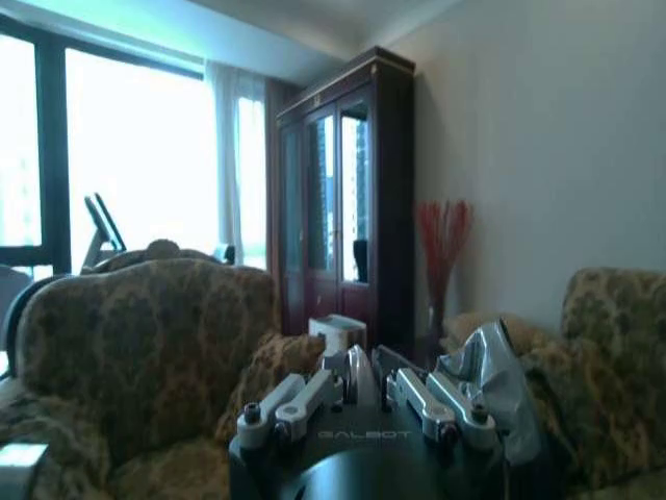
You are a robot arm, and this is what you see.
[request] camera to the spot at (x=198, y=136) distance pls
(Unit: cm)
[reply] 351.4
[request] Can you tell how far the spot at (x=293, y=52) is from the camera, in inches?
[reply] 120.5
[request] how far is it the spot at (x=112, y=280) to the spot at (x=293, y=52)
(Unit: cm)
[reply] 230.5
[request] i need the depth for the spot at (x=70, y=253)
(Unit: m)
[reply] 2.876
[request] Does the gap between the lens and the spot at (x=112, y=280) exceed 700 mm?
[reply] Yes.
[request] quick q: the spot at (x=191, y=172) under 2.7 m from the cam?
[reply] No.
